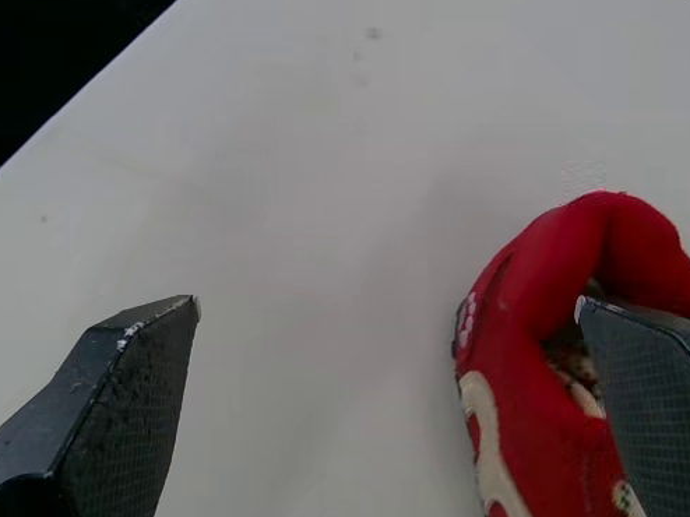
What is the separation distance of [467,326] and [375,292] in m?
0.031

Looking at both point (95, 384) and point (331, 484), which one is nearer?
point (95, 384)

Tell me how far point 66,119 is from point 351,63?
0.103m

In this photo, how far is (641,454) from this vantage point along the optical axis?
8.0cm

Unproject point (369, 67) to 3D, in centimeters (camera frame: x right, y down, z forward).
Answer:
(0.9, -7.0, 20.4)

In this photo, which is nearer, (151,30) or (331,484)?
(331,484)

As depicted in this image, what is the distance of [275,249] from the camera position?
0.573 feet

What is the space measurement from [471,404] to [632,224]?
6.2 centimetres

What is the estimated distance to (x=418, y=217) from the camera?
18.2 cm

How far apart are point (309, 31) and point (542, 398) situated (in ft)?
0.513

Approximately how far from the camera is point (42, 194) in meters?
0.182

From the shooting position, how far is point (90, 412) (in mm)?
61

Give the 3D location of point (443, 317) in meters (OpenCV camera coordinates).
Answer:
(0.030, 0.018, 0.170)

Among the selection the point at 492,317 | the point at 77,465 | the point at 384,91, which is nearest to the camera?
the point at 77,465

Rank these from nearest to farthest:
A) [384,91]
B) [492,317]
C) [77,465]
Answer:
[77,465], [492,317], [384,91]

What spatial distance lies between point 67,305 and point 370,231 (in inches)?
3.80

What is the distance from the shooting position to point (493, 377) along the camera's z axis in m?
0.142

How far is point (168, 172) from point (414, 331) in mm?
96

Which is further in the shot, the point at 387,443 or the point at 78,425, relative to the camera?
the point at 387,443

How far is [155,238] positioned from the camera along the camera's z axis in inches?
6.88

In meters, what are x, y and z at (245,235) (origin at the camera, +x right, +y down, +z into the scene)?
(-0.032, -0.007, 0.176)

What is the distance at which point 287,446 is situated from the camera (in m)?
0.148

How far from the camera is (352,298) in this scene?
0.171 metres
